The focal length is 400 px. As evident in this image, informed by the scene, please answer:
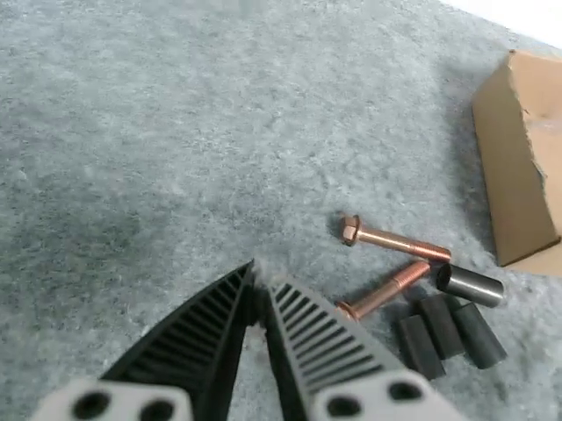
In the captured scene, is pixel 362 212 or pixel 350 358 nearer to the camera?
pixel 350 358

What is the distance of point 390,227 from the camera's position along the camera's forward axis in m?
0.262

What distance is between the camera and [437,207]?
0.277 meters

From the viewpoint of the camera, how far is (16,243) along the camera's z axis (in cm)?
21.6

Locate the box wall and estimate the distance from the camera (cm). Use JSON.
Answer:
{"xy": [523, 158], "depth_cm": 25.6}

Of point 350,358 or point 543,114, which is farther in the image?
point 543,114

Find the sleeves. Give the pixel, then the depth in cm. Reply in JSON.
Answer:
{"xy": [448, 325], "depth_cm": 22.5}

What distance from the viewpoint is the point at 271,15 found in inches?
13.20

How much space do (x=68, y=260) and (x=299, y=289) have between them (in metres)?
0.159

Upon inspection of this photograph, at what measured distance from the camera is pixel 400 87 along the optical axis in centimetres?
32.5

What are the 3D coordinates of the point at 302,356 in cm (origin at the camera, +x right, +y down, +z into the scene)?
(0.5, 3.3, 8.8)

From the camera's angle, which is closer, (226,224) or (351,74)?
(226,224)

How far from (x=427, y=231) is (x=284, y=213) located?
0.320 feet

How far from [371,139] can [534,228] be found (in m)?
0.120

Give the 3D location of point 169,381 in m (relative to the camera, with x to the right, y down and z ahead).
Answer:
(-0.022, 0.035, 0.080)

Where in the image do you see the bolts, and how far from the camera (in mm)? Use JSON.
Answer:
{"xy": [395, 241], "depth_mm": 249}

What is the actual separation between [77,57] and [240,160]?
13.8 centimetres

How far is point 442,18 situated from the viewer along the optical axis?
0.376 m

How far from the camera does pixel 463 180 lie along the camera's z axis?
0.960ft

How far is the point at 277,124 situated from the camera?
11.18 inches
